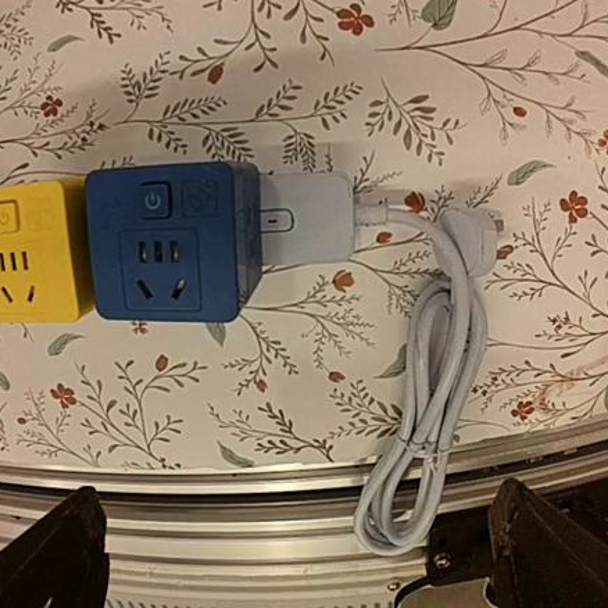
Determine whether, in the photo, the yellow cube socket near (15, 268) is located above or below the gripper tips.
above
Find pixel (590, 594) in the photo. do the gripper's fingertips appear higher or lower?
higher
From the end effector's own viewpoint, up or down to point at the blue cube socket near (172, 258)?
up
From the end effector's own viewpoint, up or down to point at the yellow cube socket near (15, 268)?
up
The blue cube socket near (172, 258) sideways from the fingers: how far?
left 4.4 centimetres
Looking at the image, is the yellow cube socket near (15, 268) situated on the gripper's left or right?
left
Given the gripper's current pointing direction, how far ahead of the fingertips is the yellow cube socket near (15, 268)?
9.8 centimetres
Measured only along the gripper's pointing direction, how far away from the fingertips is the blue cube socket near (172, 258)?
9.4 centimetres
